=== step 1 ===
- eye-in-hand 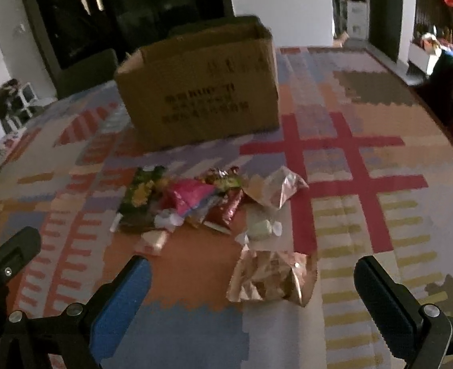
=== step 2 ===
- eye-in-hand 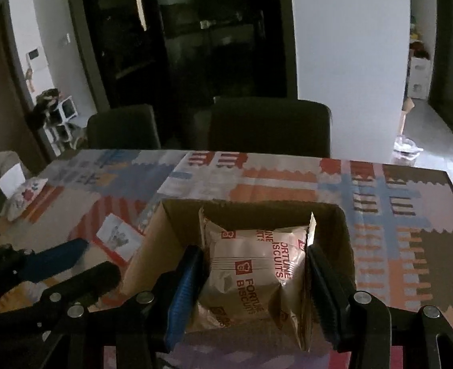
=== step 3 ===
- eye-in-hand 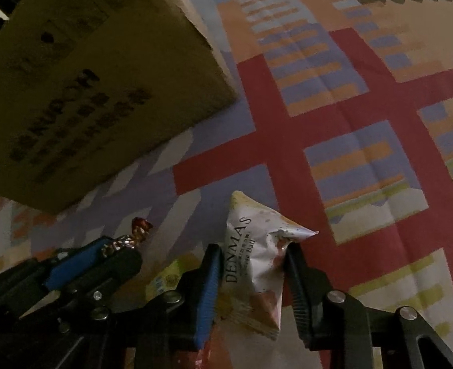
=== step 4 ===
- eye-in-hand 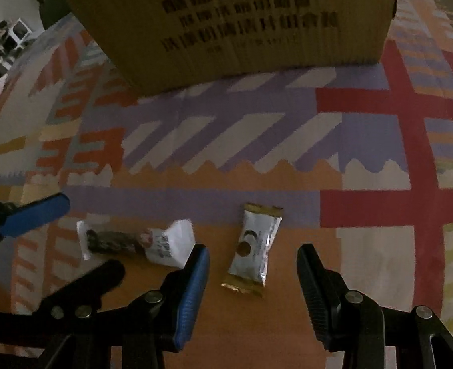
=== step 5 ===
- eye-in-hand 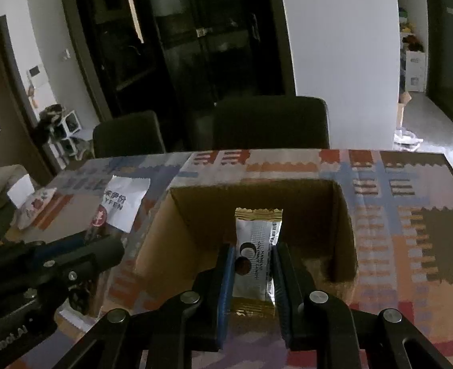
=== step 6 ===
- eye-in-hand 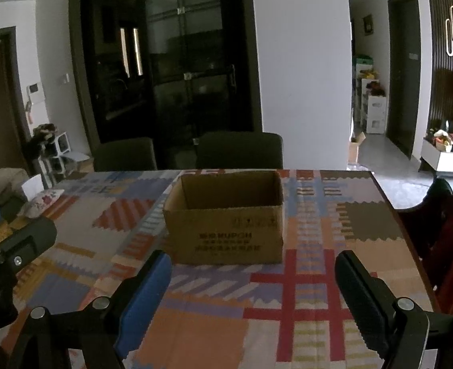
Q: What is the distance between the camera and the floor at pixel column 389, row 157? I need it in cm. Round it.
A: It's about 252 centimetres away.
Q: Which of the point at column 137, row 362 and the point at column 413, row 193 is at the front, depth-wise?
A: The point at column 137, row 362, it seems.
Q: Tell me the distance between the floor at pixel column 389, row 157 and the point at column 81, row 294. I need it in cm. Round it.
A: Around 315 centimetres, point to point.
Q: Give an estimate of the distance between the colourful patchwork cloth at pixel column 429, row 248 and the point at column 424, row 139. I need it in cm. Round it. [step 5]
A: They're about 205 centimetres apart.
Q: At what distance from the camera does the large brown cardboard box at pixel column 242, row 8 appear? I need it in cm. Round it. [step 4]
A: Estimated at 14 centimetres.
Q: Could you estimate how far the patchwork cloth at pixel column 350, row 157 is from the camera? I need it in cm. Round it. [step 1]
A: It's about 32 centimetres away.
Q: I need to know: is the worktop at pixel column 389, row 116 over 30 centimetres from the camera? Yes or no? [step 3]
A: no
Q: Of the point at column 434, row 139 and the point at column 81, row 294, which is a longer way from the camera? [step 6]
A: The point at column 434, row 139 lies farther out.
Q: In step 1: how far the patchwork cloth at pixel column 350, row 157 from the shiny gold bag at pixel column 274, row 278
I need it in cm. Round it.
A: My estimate is 22 centimetres.
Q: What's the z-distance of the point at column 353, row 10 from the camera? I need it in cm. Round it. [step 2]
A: Around 85 centimetres.
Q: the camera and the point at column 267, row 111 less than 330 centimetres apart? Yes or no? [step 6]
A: yes
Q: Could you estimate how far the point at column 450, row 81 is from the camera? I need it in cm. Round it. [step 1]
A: I'd say 40 centimetres.
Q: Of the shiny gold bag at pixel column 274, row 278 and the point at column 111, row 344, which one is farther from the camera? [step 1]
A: Probably the shiny gold bag at pixel column 274, row 278.
